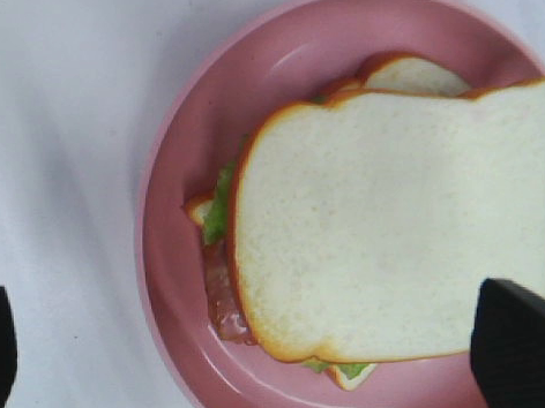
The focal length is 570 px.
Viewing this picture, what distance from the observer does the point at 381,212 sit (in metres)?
0.217

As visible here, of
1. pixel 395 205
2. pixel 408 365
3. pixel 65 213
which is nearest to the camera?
pixel 395 205

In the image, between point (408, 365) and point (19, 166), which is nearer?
point (19, 166)

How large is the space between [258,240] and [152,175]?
0.178 ft

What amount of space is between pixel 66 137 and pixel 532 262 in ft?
0.646

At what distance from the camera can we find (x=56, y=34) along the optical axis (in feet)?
0.763

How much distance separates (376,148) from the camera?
21.4 cm

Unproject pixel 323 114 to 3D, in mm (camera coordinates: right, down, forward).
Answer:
(19, -33, 209)

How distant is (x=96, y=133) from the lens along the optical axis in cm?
24.2

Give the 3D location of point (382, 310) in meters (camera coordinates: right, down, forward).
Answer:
(0.042, 0.040, 0.222)

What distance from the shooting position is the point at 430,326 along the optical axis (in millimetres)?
227

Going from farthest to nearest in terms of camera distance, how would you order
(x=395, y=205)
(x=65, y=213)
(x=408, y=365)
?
1. (x=408, y=365)
2. (x=65, y=213)
3. (x=395, y=205)

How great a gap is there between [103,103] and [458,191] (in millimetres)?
150

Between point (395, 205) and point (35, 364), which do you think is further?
point (35, 364)

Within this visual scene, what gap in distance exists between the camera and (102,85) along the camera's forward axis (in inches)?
9.45

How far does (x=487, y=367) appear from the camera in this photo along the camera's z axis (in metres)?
0.120

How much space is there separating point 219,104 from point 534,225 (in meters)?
0.135

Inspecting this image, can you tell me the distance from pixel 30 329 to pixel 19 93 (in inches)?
3.96

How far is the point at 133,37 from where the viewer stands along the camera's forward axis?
0.789ft

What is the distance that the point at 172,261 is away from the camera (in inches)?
9.51

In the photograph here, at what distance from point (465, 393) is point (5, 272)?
0.218 meters

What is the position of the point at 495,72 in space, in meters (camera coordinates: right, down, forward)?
(0.101, -0.060, 0.261)

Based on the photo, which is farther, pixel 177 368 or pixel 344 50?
pixel 344 50
